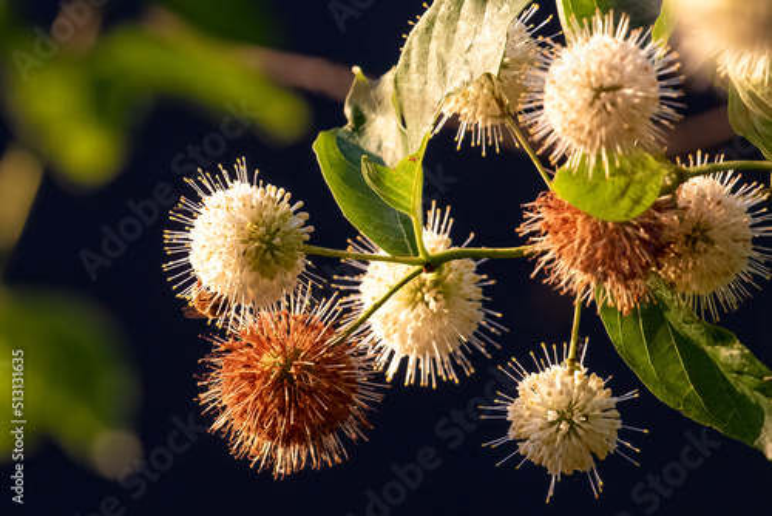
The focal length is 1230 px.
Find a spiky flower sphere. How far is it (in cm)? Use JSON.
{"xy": [289, 388], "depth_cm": 23.3}
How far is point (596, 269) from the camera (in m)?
0.202
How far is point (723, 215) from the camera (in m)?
0.212
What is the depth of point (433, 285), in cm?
23.4
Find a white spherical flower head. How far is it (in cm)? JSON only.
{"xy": [423, 311], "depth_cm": 23.3}
